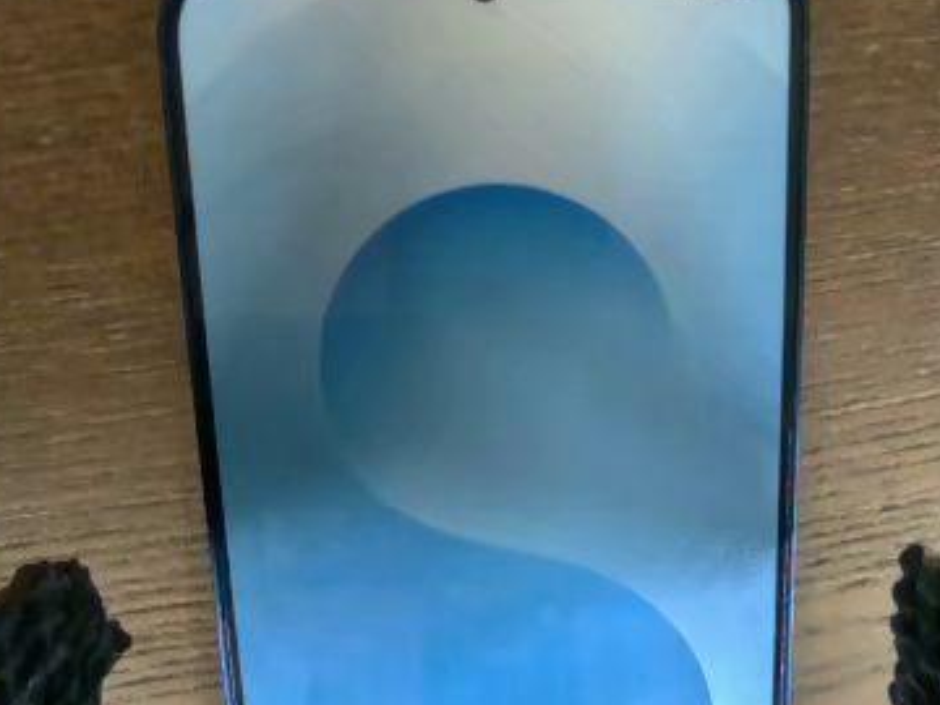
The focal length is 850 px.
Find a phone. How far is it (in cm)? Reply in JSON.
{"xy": [486, 124], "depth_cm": 10.1}
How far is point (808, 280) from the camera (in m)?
0.115
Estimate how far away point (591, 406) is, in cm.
10.8
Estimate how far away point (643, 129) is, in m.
0.102
